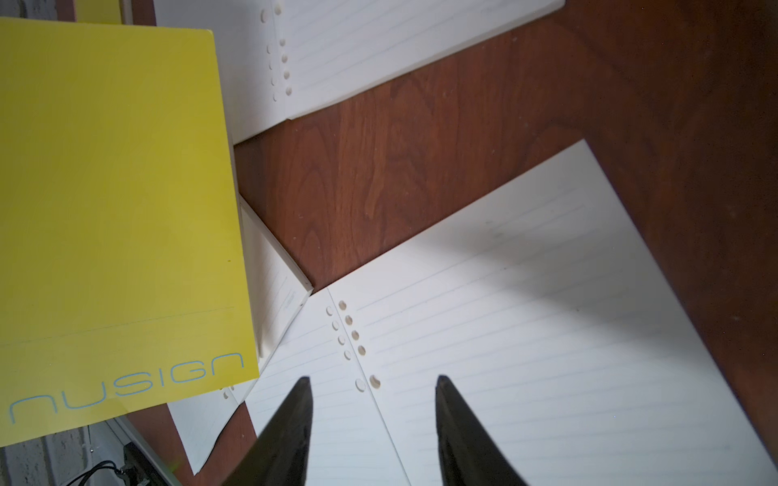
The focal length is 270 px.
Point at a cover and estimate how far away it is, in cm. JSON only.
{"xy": [113, 189], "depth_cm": 15.9}
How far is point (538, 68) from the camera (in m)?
0.111
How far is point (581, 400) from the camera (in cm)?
11.7
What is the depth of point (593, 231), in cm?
10.9
